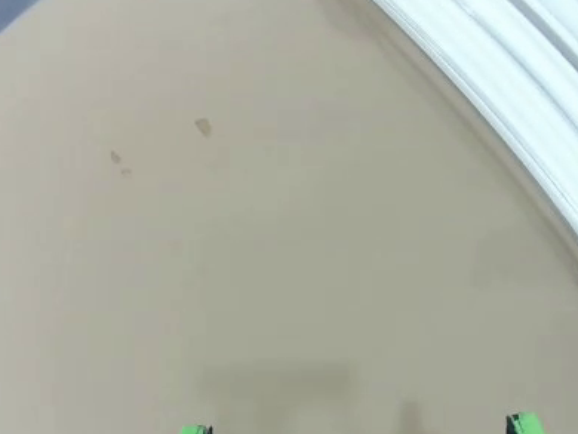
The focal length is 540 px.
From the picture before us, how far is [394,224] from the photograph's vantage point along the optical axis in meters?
0.281

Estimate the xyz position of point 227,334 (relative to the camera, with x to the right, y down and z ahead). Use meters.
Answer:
(-0.033, 0.062, 0.282)

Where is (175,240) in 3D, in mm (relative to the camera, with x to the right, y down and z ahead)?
(-64, 13, 299)

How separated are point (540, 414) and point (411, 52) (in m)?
0.214

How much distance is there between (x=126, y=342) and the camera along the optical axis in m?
0.290

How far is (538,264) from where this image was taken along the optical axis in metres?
0.264

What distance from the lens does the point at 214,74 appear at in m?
0.320

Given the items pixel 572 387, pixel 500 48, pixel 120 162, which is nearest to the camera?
pixel 572 387

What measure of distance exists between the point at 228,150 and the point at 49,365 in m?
0.168

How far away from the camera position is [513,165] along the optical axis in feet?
0.912

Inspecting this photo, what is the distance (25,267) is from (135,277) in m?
0.080

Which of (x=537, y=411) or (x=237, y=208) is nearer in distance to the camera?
(x=537, y=411)

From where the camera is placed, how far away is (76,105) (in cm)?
33.3

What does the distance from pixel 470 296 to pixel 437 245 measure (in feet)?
0.105

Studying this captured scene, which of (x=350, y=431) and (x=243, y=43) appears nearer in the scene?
(x=350, y=431)

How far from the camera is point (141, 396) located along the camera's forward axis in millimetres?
281

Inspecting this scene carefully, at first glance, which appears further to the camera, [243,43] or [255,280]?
[243,43]

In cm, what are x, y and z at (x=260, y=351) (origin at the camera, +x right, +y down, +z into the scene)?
(-1.5, 7.1, 27.7)

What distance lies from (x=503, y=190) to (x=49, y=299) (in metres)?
0.271

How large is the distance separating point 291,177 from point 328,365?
104 millimetres

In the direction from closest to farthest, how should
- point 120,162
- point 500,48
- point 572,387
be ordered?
point 572,387 < point 500,48 < point 120,162

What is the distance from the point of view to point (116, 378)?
11.24 inches

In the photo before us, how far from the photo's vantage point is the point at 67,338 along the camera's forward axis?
0.971 ft
